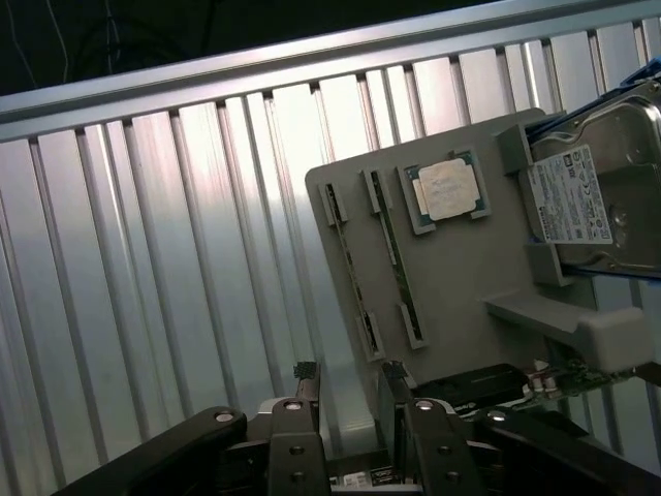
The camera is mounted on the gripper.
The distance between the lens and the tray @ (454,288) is 334 mm.
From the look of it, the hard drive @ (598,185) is 238 mm from the camera.
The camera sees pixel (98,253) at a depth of 338 mm.
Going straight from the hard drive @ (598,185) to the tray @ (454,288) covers 131 mm.
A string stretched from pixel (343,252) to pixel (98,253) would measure 205 mm.
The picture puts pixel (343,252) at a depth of 334 mm.
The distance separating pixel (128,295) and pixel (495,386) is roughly 293 mm.
